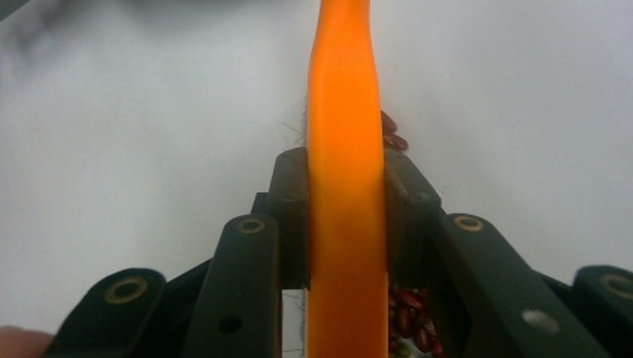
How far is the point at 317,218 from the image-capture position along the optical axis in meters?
0.085

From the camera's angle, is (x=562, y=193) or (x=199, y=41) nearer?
(x=562, y=193)

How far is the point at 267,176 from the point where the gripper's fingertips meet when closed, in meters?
0.061

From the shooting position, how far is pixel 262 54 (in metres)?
0.177

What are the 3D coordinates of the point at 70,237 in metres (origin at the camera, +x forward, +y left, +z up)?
(0.172, 0.131, -0.032)

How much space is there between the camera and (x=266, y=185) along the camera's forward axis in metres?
0.162

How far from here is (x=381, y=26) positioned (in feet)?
0.559

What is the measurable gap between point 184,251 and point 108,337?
0.119 metres

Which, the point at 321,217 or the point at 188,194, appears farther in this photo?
the point at 188,194

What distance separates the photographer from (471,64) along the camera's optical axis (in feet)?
0.523

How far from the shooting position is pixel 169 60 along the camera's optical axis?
0.607 ft

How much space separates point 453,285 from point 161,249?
145 millimetres

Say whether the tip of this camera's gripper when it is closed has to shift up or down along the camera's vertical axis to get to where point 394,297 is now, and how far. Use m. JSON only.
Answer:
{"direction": "down", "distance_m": 0.045}

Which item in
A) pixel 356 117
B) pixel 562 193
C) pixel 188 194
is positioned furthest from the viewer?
pixel 188 194

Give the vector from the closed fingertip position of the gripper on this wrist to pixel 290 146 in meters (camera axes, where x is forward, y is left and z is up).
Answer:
(0.052, 0.022, 0.023)

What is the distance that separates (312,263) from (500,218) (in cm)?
10.2

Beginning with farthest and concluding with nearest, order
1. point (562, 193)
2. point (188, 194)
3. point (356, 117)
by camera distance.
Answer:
point (188, 194) → point (562, 193) → point (356, 117)

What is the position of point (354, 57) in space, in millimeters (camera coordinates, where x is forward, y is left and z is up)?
(84, -10, 32)

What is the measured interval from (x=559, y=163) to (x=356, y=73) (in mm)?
118

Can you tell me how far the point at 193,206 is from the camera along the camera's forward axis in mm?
166

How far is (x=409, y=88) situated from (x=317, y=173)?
99 mm

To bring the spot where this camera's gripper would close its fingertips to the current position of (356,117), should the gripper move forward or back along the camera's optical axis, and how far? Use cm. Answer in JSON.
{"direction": "back", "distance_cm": 2.7}

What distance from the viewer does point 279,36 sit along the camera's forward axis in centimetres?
17.8

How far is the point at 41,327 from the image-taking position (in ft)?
0.540

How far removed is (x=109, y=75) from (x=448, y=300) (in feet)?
0.689

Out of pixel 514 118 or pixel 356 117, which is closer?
pixel 356 117

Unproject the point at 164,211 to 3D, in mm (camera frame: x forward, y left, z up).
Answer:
(168, 78, -17)
